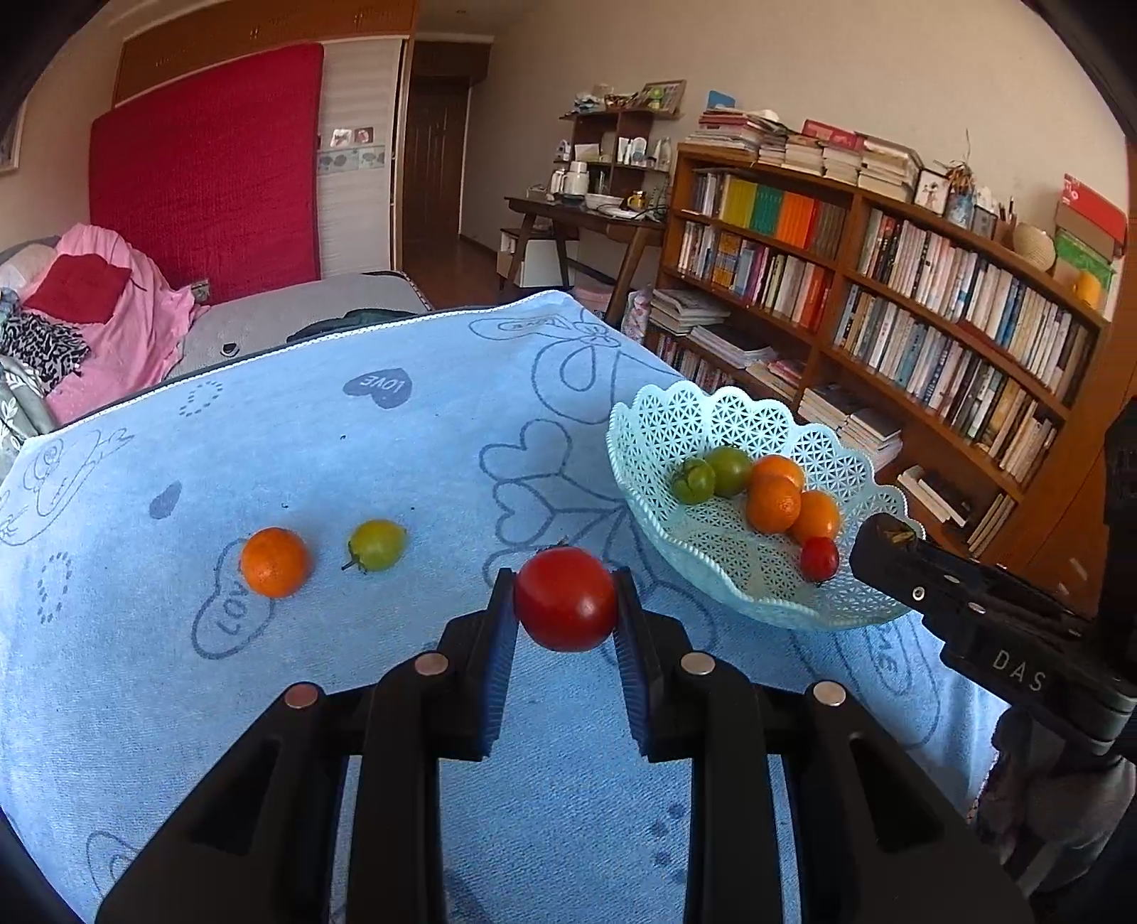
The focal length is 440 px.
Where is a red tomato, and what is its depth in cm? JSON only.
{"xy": [566, 599], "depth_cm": 10.5}
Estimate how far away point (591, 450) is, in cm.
32.1
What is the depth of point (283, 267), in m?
2.179
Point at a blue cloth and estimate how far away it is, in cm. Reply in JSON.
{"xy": [377, 386], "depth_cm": 36.7}
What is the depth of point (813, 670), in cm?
18.7
